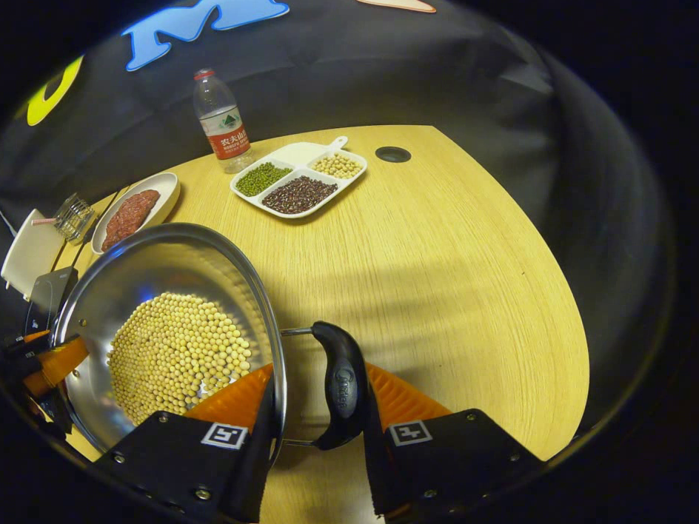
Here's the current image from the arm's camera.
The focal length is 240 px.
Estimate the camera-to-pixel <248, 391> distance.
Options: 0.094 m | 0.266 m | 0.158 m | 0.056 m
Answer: 0.094 m
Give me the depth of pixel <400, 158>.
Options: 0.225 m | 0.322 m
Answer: 0.322 m
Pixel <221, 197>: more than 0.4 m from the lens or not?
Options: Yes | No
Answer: No
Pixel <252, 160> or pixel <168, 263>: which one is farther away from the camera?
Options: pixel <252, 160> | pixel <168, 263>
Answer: pixel <252, 160>
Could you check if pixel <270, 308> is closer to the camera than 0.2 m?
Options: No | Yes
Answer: Yes
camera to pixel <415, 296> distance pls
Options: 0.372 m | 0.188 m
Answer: 0.188 m
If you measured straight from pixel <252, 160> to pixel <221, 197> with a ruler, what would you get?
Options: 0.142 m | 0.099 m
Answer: 0.099 m
